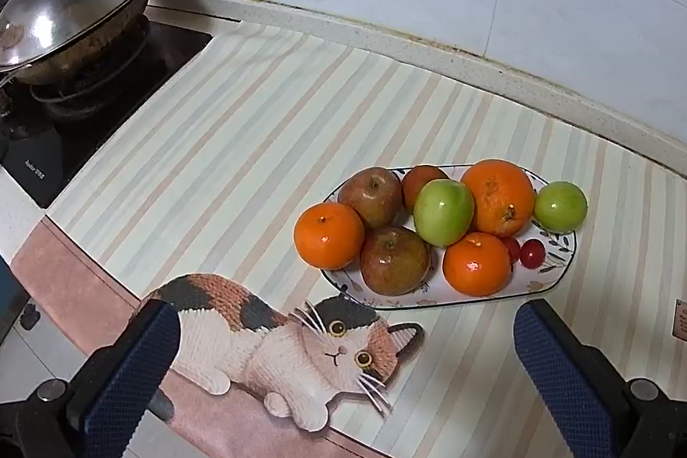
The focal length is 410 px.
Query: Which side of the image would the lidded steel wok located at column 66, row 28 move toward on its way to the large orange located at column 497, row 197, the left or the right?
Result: Right
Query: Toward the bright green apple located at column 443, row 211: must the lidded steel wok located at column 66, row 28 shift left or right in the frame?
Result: Right
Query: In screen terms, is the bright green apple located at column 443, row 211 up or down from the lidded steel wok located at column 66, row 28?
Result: Down
